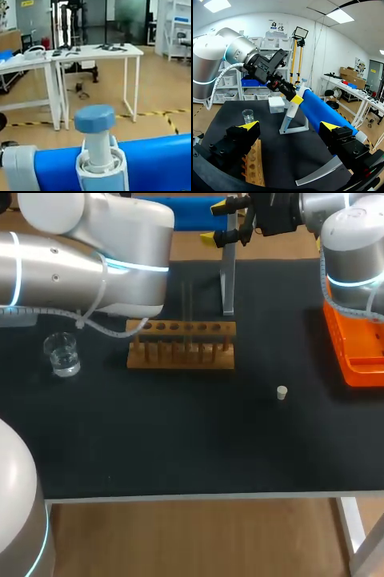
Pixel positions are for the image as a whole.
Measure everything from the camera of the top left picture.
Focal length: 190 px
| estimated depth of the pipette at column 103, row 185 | 0.08 m. |
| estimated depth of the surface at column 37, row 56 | 1.55 m. |
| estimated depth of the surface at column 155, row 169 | 0.11 m. |
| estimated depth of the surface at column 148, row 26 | 5.45 m. |
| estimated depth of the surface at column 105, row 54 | 1.58 m. |
